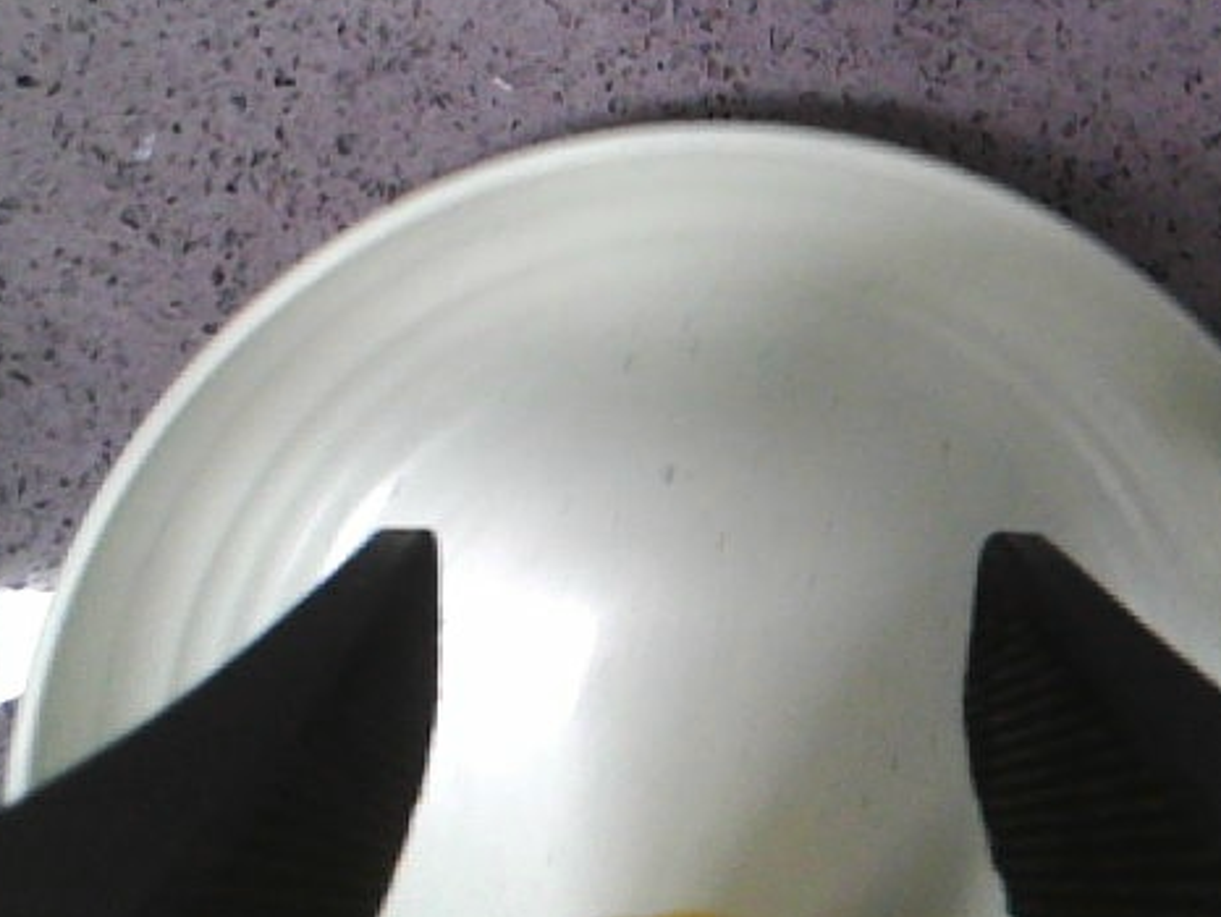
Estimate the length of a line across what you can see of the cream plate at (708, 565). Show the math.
Real span ≈ 12.1 cm
Endpoints: (708, 124), (708, 907)
Span in pixels = 907 − 124 = 783 px
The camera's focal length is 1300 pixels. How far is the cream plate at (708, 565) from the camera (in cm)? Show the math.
Depth = focal length × real span ÷ span in pixels = 1300 × 12.1 ÷ 783 = 20.1 cm
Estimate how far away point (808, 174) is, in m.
0.194
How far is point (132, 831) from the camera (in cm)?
7.0
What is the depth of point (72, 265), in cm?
21.0
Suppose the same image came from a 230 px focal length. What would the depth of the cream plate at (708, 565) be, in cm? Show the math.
Depth = focal length × real span ÷ span in pixels = 230 × 12.1 ÷ 783 = 3.6 cm
